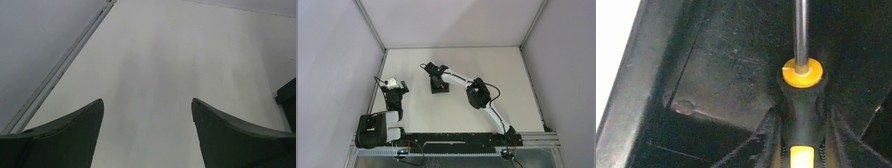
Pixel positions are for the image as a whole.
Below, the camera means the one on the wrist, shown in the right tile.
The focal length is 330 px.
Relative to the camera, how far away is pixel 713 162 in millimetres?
178

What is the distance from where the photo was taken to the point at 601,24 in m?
0.15

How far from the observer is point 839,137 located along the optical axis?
103mm

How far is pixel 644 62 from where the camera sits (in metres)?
0.10

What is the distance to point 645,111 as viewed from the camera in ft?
0.34

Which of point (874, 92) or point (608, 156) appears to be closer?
point (608, 156)

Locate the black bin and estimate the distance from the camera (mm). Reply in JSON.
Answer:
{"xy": [655, 54], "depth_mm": 94}

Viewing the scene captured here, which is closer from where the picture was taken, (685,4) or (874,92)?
(685,4)

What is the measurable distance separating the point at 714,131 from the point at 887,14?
103mm

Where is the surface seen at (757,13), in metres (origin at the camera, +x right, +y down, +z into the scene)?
(0.006, -0.031, 0.146)

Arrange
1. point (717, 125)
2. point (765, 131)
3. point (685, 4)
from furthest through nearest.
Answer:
point (717, 125) → point (765, 131) → point (685, 4)

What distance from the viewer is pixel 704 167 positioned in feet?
0.57

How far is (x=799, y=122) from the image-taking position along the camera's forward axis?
0.425ft

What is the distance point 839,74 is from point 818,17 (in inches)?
1.24

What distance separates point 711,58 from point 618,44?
0.128 ft

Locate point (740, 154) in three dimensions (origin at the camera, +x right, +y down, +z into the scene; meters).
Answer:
(-0.001, 0.020, 0.094)

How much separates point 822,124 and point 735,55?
51mm

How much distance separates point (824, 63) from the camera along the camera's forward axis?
0.512ft

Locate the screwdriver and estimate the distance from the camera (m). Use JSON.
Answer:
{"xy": [802, 115], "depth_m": 0.127}
